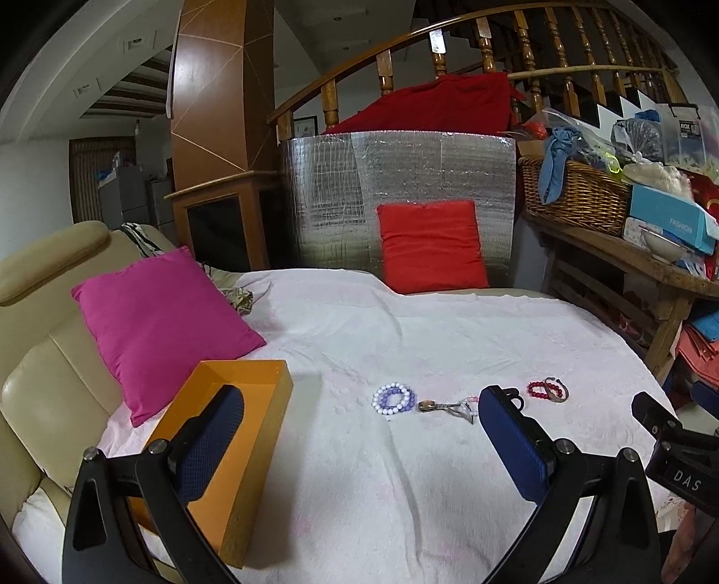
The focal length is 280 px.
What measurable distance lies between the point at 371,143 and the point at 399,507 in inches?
42.75

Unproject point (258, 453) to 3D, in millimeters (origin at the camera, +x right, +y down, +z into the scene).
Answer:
(-129, 186, 306)

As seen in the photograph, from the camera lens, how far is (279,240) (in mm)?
1095

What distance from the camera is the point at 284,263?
114.4 centimetres

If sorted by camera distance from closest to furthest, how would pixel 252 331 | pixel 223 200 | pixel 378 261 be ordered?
pixel 252 331 < pixel 223 200 < pixel 378 261

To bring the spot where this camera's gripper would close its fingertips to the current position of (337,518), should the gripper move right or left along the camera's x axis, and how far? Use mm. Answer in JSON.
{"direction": "left", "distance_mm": 25}

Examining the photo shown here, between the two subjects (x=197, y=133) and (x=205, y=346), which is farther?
(x=197, y=133)

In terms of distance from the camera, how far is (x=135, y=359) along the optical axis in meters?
0.389

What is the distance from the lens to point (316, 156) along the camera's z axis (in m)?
0.968

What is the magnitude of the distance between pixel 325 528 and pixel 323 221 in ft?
3.506

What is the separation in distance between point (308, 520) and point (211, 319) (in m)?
0.447

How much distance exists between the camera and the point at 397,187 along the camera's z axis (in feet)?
3.283

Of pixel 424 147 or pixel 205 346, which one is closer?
pixel 205 346

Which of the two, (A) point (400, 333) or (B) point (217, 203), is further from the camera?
(B) point (217, 203)

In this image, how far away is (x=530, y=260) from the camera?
42.74 inches

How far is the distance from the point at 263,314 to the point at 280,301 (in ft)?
0.192

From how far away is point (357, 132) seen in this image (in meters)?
0.901

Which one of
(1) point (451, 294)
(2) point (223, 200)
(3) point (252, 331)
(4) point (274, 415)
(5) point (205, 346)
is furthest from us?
(2) point (223, 200)

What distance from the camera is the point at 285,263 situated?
1156 millimetres

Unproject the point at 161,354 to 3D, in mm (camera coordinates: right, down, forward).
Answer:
(-382, 87, 429)

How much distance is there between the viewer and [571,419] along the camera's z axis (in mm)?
322

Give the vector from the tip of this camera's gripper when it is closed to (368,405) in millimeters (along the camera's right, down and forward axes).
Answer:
(15, 113, 276)

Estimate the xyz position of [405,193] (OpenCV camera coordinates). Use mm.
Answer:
(182, -454, 1011)

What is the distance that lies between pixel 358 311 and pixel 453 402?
0.324 metres

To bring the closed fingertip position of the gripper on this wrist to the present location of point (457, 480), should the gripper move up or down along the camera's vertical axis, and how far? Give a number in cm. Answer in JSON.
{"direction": "down", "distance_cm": 18.0}

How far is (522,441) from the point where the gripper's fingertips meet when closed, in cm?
8.1

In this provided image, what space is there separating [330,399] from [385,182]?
875 mm
